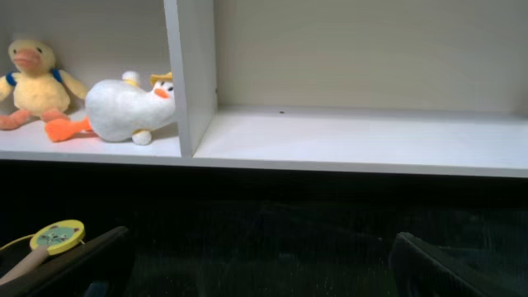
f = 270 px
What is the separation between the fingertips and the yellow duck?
0.429 m

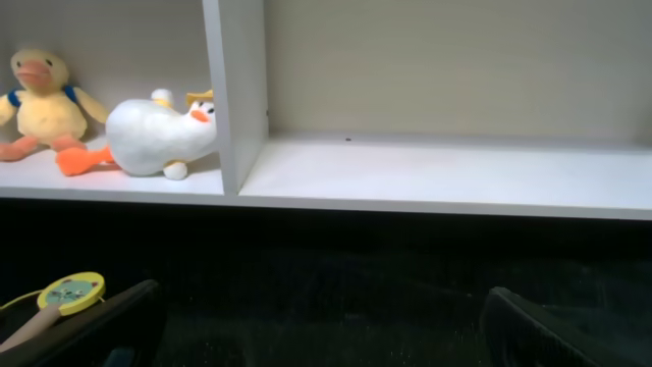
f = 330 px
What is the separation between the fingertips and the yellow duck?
0.429 m

